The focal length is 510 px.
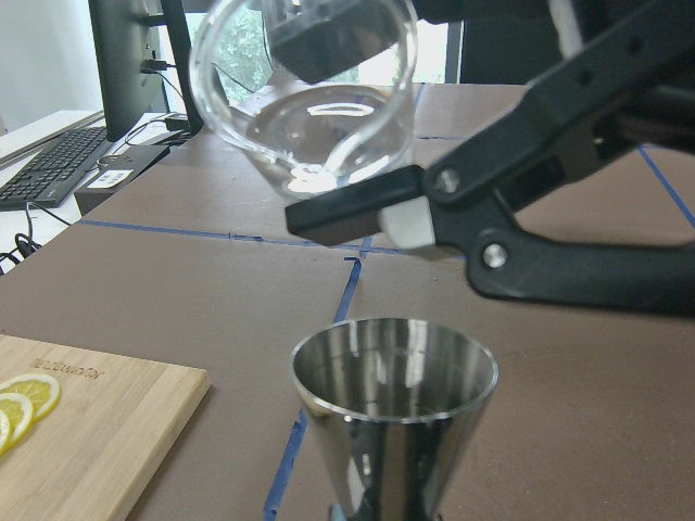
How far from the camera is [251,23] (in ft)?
0.404

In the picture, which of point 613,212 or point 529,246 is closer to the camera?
point 529,246

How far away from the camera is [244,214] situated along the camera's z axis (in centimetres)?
69.4

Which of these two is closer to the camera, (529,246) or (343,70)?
(529,246)

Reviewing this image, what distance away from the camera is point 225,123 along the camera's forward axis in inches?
4.91

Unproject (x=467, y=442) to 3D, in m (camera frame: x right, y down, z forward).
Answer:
(0.037, 0.055, 0.155)

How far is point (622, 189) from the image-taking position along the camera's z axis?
72.1cm

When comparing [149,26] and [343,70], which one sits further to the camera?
[149,26]

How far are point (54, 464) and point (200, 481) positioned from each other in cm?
10.0

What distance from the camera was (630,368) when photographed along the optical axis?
430 mm

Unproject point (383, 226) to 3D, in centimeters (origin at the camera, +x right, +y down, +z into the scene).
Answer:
(0.9, -0.9, 12.8)

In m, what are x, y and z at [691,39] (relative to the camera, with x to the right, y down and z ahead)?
(0.060, -0.039, 0.088)

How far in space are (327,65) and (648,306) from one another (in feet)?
0.298

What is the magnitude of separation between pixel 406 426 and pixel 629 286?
0.222 feet

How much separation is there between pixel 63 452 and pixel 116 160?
0.764 metres

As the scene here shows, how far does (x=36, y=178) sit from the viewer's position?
103.8 centimetres

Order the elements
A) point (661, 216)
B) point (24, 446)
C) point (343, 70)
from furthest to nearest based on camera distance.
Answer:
point (661, 216)
point (24, 446)
point (343, 70)

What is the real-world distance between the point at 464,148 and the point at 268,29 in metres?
0.057

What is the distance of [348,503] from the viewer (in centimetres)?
16.3

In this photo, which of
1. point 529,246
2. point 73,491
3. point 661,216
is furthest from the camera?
point 661,216

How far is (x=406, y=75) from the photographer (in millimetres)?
126

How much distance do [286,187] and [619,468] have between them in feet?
1.118

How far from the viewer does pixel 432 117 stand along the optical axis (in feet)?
3.381
